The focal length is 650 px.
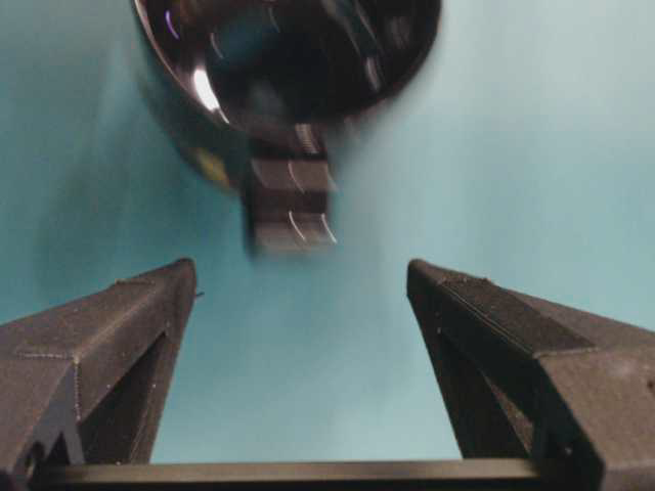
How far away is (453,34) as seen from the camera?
23.1cm

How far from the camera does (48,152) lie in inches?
7.78

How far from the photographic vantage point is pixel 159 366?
135mm

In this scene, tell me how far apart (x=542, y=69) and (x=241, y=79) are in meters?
0.109

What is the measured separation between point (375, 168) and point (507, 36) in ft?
0.239

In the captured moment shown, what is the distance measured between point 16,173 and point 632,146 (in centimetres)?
20.8

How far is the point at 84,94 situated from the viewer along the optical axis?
203mm

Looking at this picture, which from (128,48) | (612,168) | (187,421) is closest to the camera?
(187,421)

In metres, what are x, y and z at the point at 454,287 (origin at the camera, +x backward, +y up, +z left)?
(-0.141, -0.010, -0.030)

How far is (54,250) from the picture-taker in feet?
0.630

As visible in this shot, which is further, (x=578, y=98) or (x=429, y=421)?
(x=578, y=98)

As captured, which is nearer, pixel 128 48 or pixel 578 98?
pixel 128 48

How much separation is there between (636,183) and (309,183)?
0.458 ft

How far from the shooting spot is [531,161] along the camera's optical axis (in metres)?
0.226

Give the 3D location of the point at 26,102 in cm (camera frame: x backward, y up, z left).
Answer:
(-20.0, 4.3, 8.9)

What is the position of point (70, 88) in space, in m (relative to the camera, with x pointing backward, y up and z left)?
(-0.203, 0.048, 0.077)

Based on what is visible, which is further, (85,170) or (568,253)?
(568,253)

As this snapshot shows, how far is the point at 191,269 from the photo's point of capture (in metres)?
0.162

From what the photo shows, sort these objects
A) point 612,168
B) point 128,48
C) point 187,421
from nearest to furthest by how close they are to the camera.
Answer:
point 187,421 → point 128,48 → point 612,168

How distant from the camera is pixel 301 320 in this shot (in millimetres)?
201

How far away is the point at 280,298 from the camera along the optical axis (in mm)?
201
